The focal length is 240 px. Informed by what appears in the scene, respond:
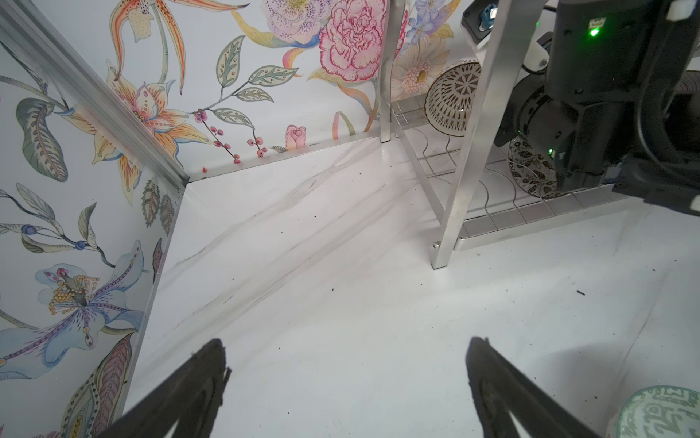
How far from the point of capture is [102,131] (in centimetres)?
41.7

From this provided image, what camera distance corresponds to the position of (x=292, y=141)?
0.546 m

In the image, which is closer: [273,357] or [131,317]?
[273,357]

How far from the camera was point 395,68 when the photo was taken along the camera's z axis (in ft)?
1.553

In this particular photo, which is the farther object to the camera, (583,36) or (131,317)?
(131,317)

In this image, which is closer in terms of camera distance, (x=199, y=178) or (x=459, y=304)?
(x=459, y=304)

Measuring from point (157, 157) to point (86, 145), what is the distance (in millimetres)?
108

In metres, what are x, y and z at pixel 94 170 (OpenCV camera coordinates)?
(-0.403, -0.064, 0.392)

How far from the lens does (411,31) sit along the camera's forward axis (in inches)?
17.05

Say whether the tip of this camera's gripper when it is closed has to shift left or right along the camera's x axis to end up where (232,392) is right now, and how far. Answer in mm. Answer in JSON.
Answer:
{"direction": "left", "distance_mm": 139}

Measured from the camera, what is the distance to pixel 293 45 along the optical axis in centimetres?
41.6

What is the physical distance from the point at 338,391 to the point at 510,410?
26.0cm

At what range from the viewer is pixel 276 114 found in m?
0.498

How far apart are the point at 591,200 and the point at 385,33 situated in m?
0.334

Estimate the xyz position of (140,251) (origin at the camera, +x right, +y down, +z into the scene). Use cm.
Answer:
(-37.2, 6.5, 44.4)

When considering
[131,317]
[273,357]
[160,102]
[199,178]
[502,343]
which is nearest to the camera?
[502,343]

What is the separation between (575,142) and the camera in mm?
198

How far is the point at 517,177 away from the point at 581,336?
0.659ft

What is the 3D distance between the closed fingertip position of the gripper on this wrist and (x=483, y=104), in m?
0.161

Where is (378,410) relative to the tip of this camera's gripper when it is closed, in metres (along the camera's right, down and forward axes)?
(0.036, 0.151, 0.174)

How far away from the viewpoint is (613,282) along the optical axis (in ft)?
0.982

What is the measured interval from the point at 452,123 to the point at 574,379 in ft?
1.075

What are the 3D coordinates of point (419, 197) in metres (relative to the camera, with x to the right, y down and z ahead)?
(0.122, -0.024, 0.414)

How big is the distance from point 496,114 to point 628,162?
0.105m

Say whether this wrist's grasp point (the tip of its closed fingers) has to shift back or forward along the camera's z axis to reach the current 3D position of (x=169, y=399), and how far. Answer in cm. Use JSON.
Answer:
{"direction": "back", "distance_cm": 2.8}

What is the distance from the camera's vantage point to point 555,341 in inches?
10.88

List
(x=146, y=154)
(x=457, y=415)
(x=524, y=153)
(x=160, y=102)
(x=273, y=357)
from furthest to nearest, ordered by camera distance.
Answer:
(x=146, y=154) > (x=160, y=102) > (x=524, y=153) > (x=273, y=357) > (x=457, y=415)
